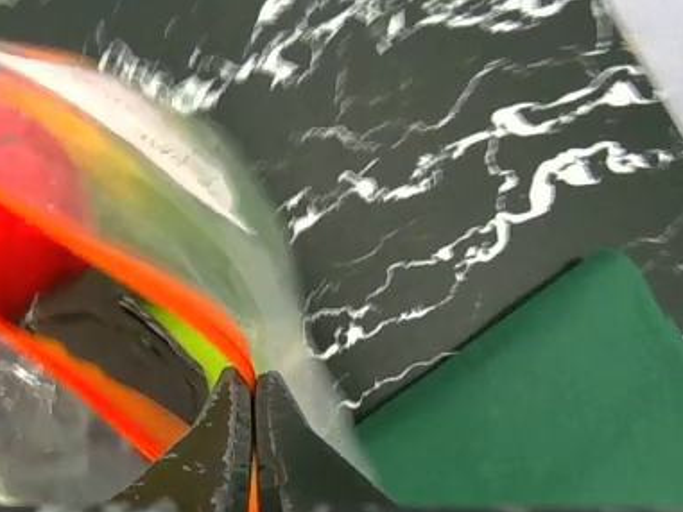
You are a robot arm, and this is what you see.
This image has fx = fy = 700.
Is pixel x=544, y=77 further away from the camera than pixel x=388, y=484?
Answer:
yes
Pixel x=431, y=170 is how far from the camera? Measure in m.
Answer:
around 0.406 m
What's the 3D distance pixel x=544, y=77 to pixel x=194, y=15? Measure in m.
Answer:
around 0.209 m
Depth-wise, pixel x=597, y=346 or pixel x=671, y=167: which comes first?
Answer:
pixel x=597, y=346
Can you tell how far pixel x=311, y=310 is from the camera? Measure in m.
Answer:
around 0.370 m
